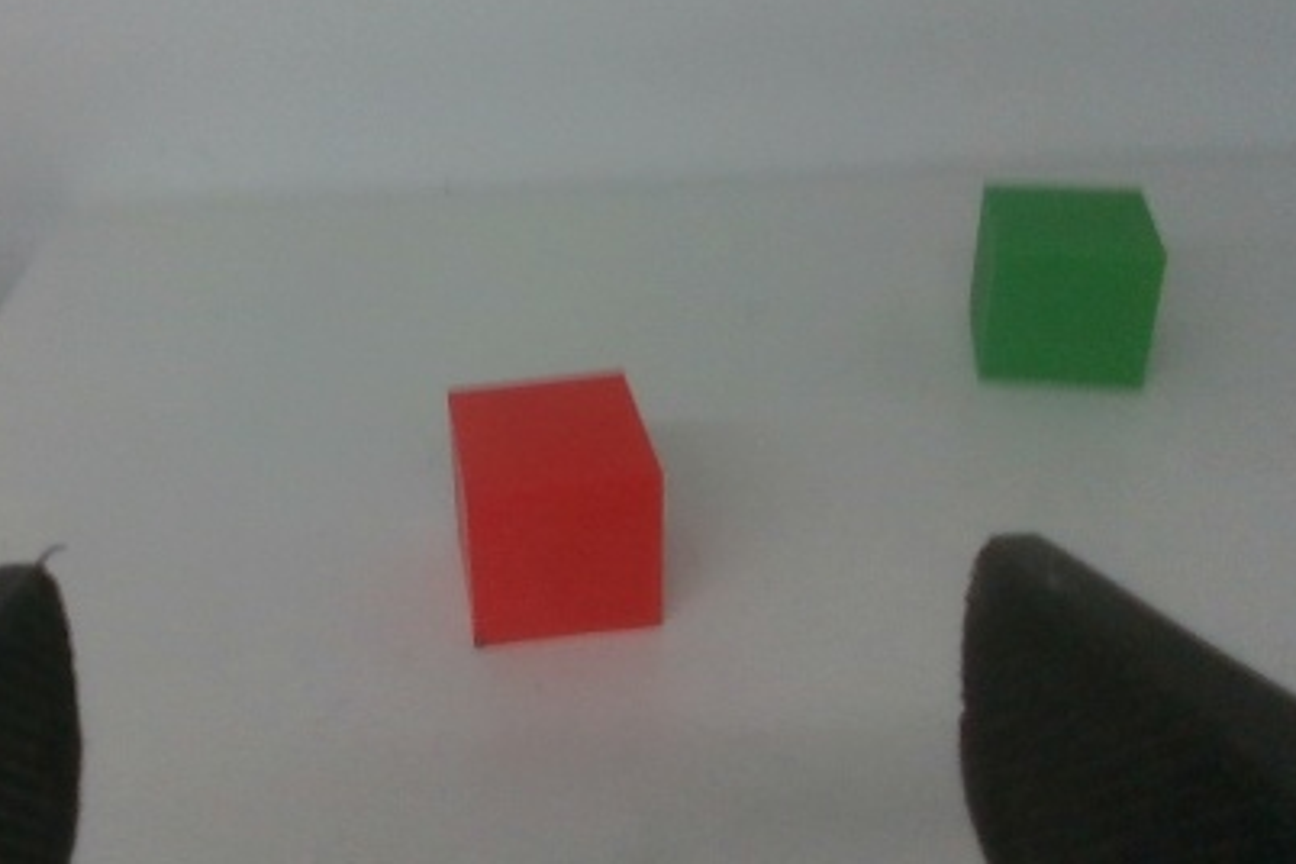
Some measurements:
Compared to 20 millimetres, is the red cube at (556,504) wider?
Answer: yep
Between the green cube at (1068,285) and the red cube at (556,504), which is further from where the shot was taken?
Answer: the green cube
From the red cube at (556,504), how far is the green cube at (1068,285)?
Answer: ~199 millimetres
